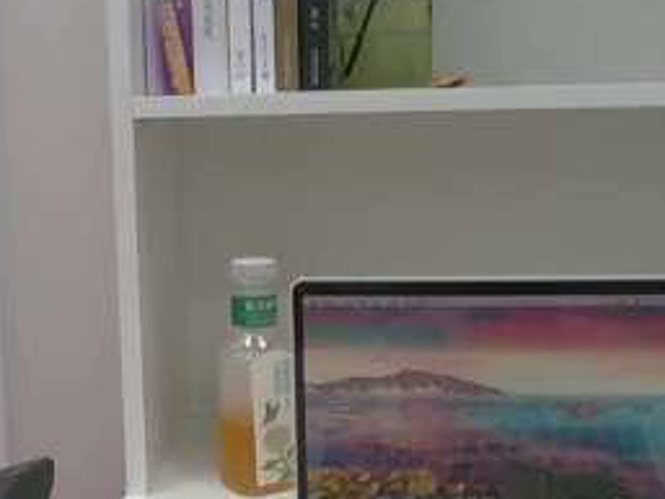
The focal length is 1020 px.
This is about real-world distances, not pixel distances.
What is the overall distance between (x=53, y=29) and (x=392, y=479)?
616 mm

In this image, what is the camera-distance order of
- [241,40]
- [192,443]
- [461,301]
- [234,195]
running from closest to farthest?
[461,301]
[241,40]
[192,443]
[234,195]

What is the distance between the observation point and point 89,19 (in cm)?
107.0

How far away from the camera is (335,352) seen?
73.3 centimetres

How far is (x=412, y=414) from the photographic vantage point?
748mm

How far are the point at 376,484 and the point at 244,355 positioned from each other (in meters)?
0.170

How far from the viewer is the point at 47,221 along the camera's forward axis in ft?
3.613

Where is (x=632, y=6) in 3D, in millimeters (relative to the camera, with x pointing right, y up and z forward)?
(298, 243, 1053)

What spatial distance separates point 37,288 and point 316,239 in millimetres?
317

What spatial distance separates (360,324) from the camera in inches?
28.57

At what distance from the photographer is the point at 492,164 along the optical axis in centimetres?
107.5

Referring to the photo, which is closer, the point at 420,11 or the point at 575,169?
the point at 420,11

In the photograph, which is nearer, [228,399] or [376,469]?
[376,469]

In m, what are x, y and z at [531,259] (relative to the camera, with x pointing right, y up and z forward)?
(0.204, -0.011, 1.084)

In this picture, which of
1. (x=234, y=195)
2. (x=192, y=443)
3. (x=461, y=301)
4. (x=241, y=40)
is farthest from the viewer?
(x=234, y=195)

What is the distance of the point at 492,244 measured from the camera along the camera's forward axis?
108.6 centimetres

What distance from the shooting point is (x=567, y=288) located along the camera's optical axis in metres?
0.716

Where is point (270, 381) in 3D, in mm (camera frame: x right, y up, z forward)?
(-54, -113, 870)

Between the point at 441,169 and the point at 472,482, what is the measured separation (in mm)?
402

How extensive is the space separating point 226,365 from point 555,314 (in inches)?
11.64

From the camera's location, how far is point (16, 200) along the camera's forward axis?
43.26 inches

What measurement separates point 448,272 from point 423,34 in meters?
0.271
